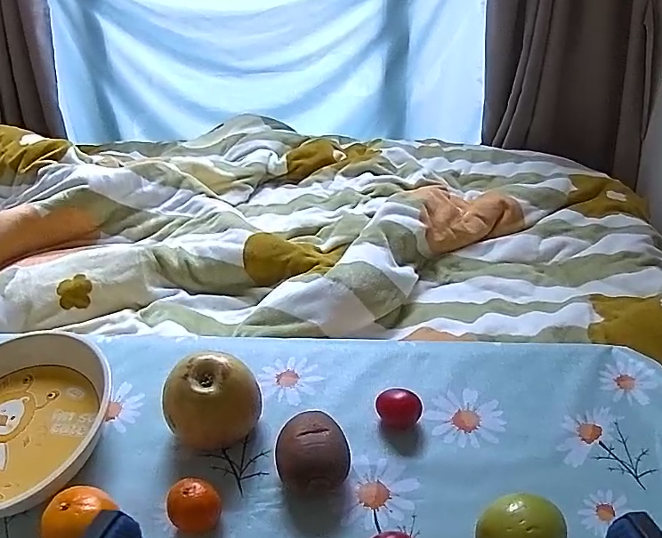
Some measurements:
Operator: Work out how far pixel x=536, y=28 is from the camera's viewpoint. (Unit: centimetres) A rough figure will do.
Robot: 125 centimeters.
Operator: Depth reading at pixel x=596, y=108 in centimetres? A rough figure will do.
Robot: 135 centimeters.
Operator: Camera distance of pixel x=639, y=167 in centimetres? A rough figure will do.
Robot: 131 centimeters.
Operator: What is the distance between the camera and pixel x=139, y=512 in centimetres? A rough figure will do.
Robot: 33 centimeters.
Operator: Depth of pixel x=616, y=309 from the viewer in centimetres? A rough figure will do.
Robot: 70 centimeters.
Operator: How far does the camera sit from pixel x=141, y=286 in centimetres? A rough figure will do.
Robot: 86 centimeters.
